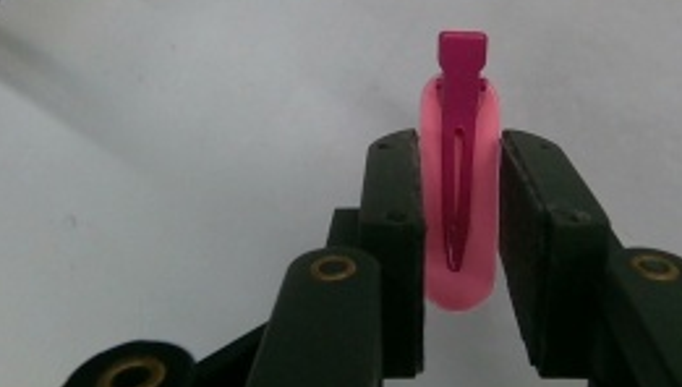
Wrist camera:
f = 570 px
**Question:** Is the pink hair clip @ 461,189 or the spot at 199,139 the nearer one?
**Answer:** The pink hair clip @ 461,189, by the look of it.

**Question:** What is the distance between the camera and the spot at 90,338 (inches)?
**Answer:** Depth: 6.0 in.

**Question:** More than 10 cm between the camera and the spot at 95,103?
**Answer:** Yes

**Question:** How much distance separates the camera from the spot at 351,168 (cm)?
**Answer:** I'd estimate 14.1 cm.

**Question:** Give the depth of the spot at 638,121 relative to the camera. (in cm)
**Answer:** The depth is 12.8 cm.

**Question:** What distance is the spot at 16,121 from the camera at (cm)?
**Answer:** Maybe 15.9 cm.

